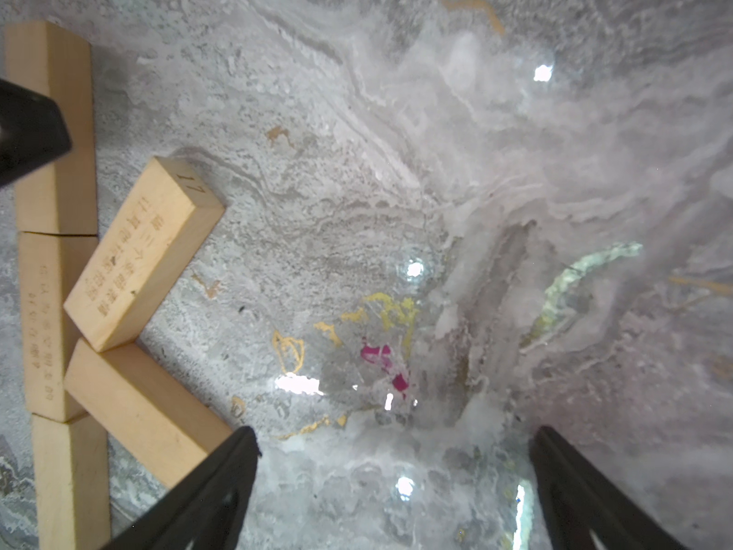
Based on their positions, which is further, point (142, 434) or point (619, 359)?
point (142, 434)

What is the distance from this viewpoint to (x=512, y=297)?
9.2 cm

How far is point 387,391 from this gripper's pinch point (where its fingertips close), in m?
0.017

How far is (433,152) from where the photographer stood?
96 mm

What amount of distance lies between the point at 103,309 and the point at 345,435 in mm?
107

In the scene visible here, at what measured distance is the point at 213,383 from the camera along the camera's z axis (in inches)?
5.35

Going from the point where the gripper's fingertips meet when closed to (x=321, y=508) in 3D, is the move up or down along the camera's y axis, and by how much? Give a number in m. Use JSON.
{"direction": "down", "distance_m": 0.036}

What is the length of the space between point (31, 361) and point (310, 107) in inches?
6.36

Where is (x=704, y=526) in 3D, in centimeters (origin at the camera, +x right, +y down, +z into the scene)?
(9.7, 6.7, 8.2)

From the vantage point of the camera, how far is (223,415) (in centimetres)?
13.6

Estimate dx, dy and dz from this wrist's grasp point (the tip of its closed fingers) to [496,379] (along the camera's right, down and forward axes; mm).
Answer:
(34, -18, 1)

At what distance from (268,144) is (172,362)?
97mm

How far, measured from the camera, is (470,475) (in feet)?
0.336

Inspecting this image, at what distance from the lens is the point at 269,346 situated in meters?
0.124

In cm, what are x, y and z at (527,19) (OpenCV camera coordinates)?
(4.6, -6.8, 8.3)

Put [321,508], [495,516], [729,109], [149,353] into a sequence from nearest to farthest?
[729,109]
[495,516]
[321,508]
[149,353]

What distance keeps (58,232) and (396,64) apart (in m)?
0.148

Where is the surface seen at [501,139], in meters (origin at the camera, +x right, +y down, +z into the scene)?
(0.041, -0.038, 0.089)

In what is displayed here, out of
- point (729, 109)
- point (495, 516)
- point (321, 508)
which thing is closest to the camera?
point (729, 109)

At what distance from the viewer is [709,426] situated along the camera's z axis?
7.9cm

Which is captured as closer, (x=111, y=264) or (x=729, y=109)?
(x=729, y=109)

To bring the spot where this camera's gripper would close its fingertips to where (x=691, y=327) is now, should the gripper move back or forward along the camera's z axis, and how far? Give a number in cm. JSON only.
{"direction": "back", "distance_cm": 1.8}

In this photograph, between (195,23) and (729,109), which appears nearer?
(729,109)

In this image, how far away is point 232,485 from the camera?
0.285 ft

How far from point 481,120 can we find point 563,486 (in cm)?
9.6

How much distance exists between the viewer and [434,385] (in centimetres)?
10.3
